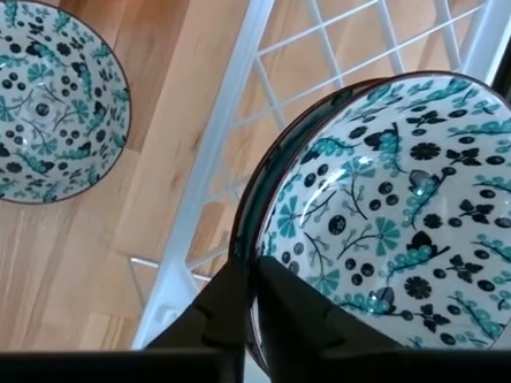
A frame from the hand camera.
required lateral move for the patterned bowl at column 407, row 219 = Right
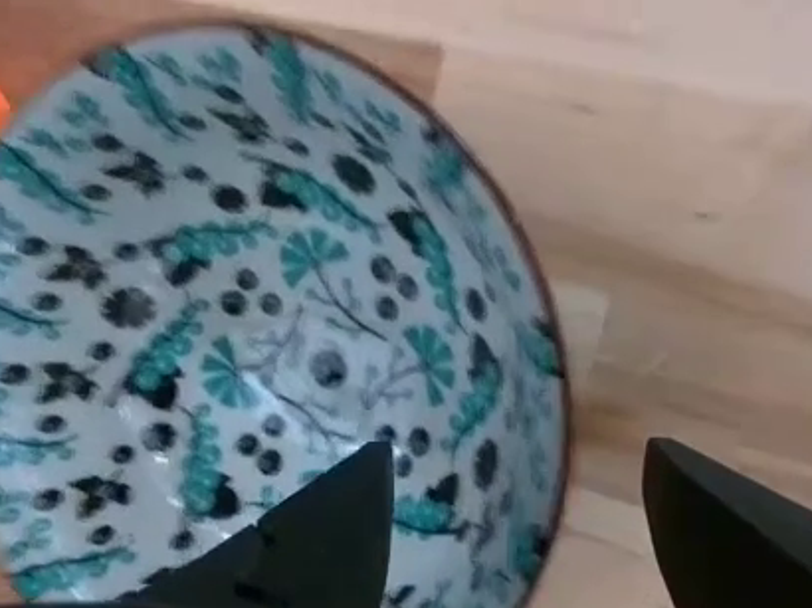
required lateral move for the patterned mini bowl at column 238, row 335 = Left
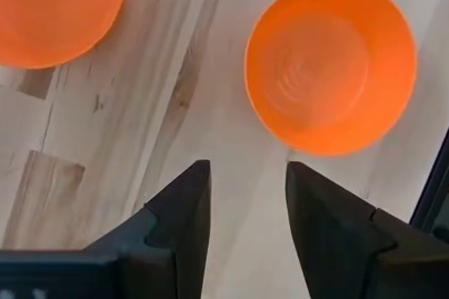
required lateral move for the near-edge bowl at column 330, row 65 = Right
